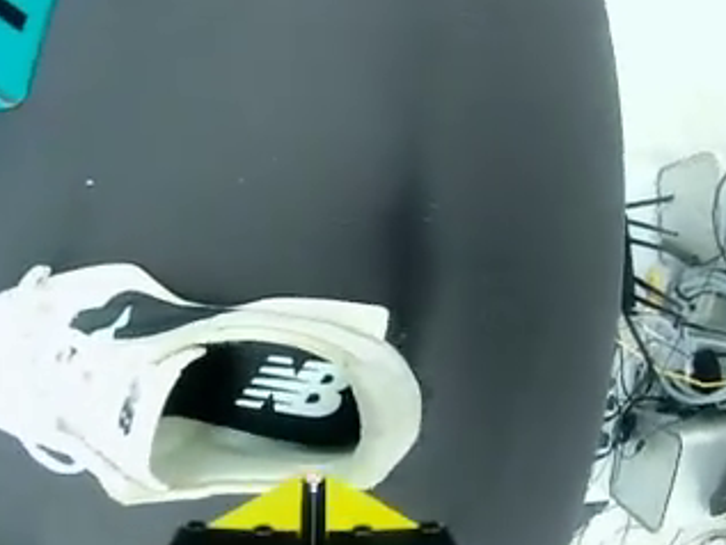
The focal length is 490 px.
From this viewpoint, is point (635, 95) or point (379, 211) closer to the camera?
point (379, 211)

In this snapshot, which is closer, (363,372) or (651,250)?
(363,372)

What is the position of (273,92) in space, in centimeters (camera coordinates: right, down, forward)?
(-5.3, -11.2, 28.0)

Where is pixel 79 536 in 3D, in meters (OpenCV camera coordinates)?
(-0.206, 0.195, 0.271)

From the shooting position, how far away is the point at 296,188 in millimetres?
281

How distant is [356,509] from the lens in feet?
0.307

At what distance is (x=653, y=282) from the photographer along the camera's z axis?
95.2cm

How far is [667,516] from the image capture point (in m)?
0.742

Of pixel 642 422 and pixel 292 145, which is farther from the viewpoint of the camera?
pixel 642 422

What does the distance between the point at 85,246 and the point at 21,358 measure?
0.094 meters

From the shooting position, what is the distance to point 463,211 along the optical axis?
0.286 m

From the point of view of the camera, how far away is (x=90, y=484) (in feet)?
0.894

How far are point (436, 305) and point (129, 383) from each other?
7.04 inches

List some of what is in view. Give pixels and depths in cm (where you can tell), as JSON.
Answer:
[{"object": "white lace-up sneaker", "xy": [166, 395]}, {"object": "black table", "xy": [482, 113], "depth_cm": 28.7}, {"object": "dark insole", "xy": [294, 390], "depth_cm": 23.1}]

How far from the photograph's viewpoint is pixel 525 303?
0.945 ft

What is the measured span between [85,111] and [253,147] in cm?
12.3

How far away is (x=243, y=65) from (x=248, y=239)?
0.112 m

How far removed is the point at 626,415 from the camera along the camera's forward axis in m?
0.939
